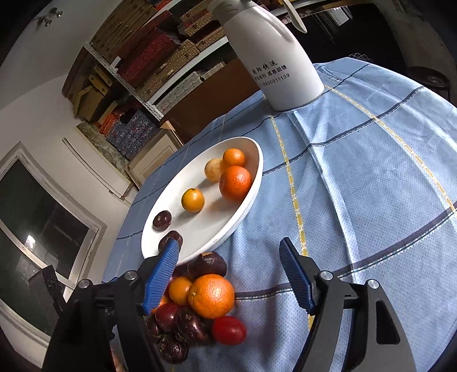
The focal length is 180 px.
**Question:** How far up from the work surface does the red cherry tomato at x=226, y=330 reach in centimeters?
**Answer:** 2.5 cm.

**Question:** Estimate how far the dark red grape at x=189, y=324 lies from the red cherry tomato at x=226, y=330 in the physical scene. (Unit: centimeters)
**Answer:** 3.5 cm.

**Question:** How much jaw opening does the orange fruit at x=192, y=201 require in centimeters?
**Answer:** 3.5 cm.

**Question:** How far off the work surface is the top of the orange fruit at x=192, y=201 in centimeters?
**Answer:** 4.1 cm.

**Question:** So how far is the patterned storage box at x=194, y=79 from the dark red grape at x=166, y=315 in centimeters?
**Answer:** 127.0 cm.

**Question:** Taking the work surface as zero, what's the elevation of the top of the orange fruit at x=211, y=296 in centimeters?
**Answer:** 3.8 cm.

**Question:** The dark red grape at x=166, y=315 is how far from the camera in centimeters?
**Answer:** 14.8 cm.

